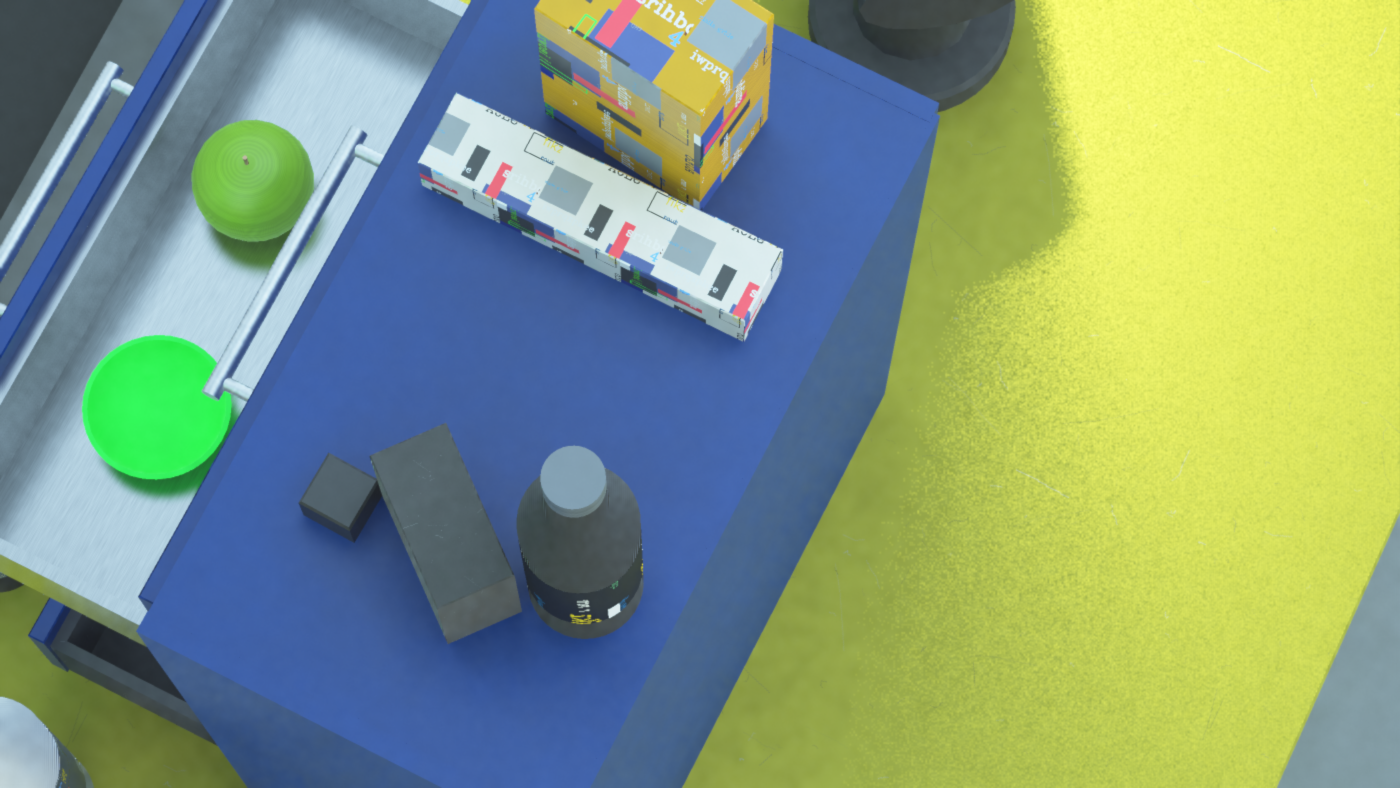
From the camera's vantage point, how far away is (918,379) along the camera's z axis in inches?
102.54

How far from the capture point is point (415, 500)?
188.9cm

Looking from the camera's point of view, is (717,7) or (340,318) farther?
(340,318)

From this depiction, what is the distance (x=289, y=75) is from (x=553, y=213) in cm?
35.7

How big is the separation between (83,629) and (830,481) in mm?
497

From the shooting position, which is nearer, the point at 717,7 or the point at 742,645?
the point at 717,7

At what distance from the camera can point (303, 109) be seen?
89.55 inches

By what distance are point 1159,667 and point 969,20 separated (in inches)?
18.21

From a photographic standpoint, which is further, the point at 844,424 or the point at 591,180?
the point at 844,424

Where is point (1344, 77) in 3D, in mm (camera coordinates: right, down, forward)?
(450, -221, 2661)

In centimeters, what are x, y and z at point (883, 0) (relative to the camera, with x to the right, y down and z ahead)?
(11.8, -25.3, 245.1)

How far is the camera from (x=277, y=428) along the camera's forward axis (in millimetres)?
1992

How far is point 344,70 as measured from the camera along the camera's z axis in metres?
2.28

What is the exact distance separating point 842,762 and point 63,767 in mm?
514

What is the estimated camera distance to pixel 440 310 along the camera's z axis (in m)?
2.01

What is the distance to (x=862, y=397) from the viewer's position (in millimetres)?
2433

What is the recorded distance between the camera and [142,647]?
2.54m
